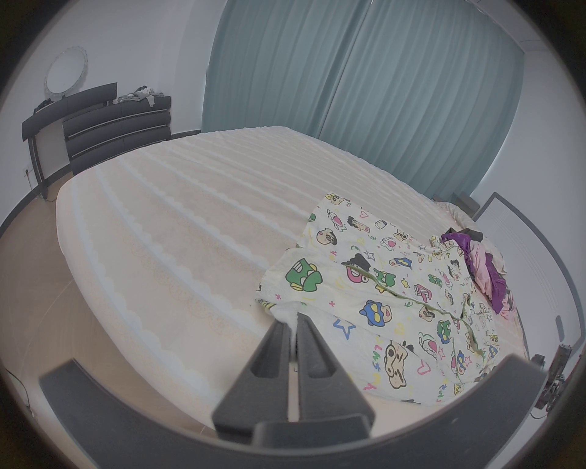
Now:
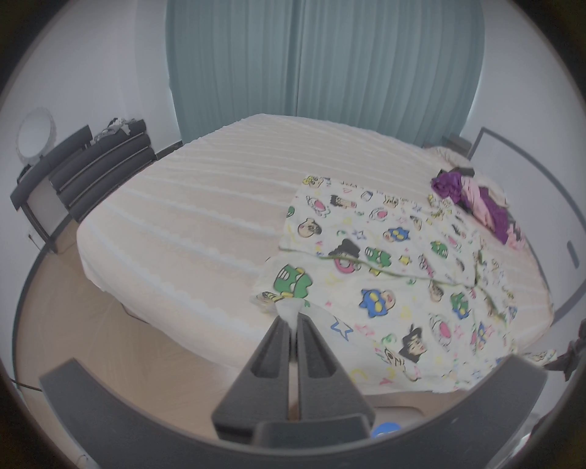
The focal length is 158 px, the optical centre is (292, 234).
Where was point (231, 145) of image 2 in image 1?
[245, 148]
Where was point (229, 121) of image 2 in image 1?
[252, 125]
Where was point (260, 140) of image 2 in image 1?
[277, 152]
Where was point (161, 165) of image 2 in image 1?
[167, 146]
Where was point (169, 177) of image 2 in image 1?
[168, 162]
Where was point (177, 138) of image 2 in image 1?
[198, 126]
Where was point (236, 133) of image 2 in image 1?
[255, 138]
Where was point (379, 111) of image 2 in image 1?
[399, 154]
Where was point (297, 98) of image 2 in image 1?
[324, 122]
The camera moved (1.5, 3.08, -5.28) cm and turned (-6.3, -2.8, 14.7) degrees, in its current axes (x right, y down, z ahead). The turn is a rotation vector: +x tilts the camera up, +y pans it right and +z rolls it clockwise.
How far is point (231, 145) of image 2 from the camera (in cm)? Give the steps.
In image 1: (245, 148)
Lens distortion: too large to triangulate
Depth ≈ 55.0 cm
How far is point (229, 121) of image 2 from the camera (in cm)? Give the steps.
In image 1: (252, 125)
Lens distortion: too large to triangulate
Depth ≈ 143.5 cm
